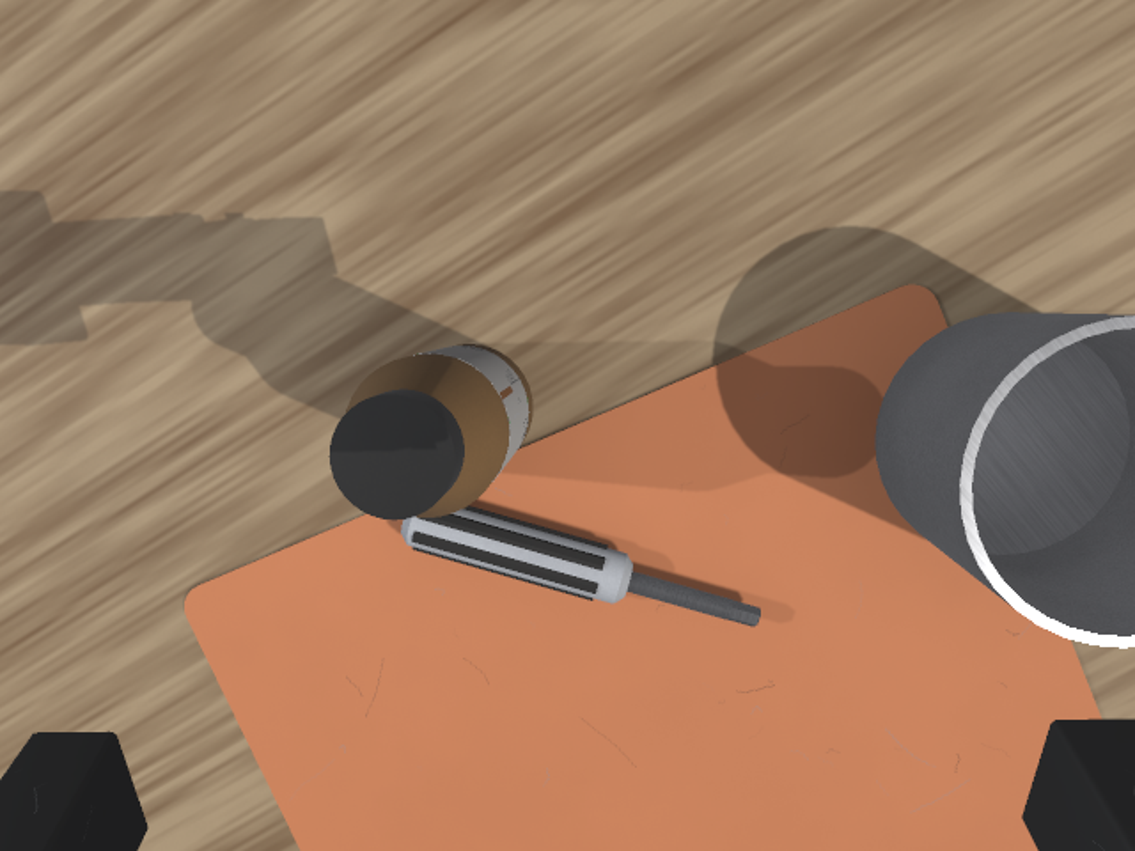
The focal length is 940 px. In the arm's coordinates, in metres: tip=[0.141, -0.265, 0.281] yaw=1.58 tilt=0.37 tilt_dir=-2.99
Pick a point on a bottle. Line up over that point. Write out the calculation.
Bottle: pixel (430, 431)
Where the gripper would land: (614, 461)
Offset right in the image: about -0.041 m
Offset up in the image: about 0.026 m
Image right, in the arm's axes = (cos(yaw), sin(yaw)) = (cos(1.58), sin(1.58)) = (-0.009, 1.000)
Image up, in the arm's axes = (-sin(yaw), cos(yaw)) = (-1.000, -0.009)
Move = offset right * image right + offset up * image up = -0.041 * (-0.009, 1.000) + 0.026 * (-1.000, -0.009) = (-0.026, -0.041) m
Target = tip + move = (0.141, -0.265) + (-0.026, -0.041) = (0.115, -0.306) m
Distance to move = sqrt((-0.026)^2 + (-0.041)^2) = 0.049 m
Already lined up (within 0.02 m)? 0.049 >= 0.02, so no
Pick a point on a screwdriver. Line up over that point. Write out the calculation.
Screwdriver: pixel (555, 561)
Where the gripper would land: (614, 461)
Offset right in the image: about -0.019 m
Offset up in the image: about -0.031 m
Image right, in the arm's axes = (cos(yaw), sin(yaw)) = (cos(1.58), sin(1.58)) = (-0.009, 1.000)
Image up, in the arm's axes = (-sin(yaw), cos(yaw)) = (-1.000, -0.009)
Move = offset right * image right + offset up * image up = -0.019 * (-0.009, 1.000) + (-0.031) * (-1.000, -0.009) = (0.031, -0.019) m
Target = tip + move = (0.141, -0.265) + (0.031, -0.019) = (0.172, -0.284) m
Distance to move = sqrt(0.031^2 + (-0.019)^2) = 0.036 m
Already lined up (within 0.02 m)? 0.036 >= 0.02, so no
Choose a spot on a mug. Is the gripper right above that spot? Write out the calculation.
Mug: pixel (1025, 463)
Where the gripper would land: (614, 461)
Offset right in the image: about 0.138 m
Offset up in the image: about -0.001 m
Image right, in the arm's axes = (cos(yaw), sin(yaw)) = (cos(1.58), sin(1.58)) = (-0.009, 1.000)
Image up, in the arm's axes = (-sin(yaw), cos(yaw)) = (-1.000, -0.009)
Move = offset right * image right + offset up * image up = 0.138 * (-0.009, 1.000) + (-0.001) * (-1.000, -0.009) = (0.000, 0.138) m
Target = tip + move = (0.141, -0.265) + (0.000, 0.138) = (0.141, -0.127) m
Distance to move = sqrt(0.000^2 + 0.138^2) = 0.138 m
Lined up (within 0.02 m)? 0.138 >= 0.02, so no
